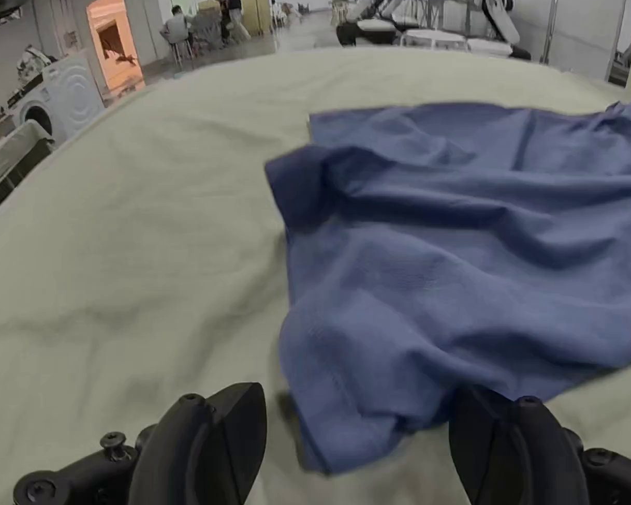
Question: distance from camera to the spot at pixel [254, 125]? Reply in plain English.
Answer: Depth: 31.6 cm.

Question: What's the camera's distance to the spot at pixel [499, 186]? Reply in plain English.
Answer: Somewhere near 16.7 cm.

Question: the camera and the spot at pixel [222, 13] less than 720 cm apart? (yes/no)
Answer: Yes

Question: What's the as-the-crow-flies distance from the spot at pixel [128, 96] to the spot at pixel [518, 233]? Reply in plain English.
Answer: About 107.8 cm.

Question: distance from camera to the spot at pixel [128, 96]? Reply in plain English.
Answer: Roughly 75.7 cm from the viewpoint.

